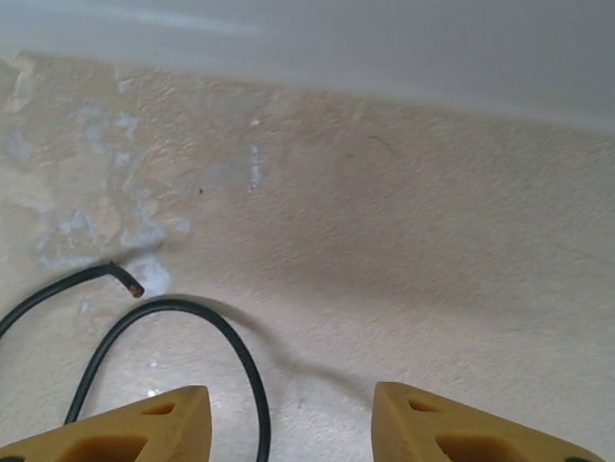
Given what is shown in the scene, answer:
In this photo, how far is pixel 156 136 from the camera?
0.414 feet

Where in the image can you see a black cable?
(256, 377)

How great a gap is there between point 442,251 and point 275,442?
0.074 metres

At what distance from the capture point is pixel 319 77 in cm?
12.1

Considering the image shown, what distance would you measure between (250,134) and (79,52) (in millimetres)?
53

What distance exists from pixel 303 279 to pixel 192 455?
5.9 cm

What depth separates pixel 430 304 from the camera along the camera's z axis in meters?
0.127

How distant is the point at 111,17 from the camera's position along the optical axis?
0.123m

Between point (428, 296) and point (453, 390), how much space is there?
1.10 inches

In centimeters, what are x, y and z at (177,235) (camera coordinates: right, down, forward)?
(-3.7, 0.1, 13.0)

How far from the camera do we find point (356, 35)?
11.9 cm

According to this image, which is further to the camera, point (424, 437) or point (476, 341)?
point (476, 341)

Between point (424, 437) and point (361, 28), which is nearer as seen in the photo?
point (424, 437)

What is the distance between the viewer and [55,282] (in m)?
0.135

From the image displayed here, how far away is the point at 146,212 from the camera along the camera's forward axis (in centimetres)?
13.0

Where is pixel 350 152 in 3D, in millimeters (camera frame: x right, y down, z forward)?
(11, -21, 123)

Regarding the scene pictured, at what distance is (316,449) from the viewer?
13.5 centimetres
